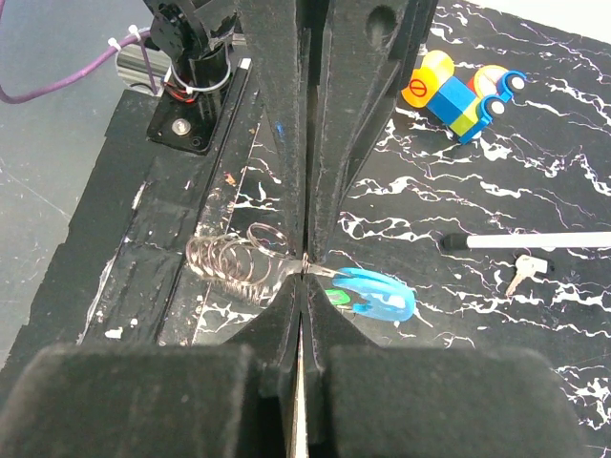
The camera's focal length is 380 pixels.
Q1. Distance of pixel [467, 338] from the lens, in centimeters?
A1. Approximately 39.5 cm.

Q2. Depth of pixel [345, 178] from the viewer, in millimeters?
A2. Approximately 128 mm.

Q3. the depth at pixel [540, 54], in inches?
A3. I'd estimate 20.7 in.

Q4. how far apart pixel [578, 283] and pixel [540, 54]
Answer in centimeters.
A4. Straight line: 32.7 cm.

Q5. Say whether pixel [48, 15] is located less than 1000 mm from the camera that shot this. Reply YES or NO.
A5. YES

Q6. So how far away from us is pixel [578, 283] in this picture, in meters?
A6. Looks like 0.431 m.

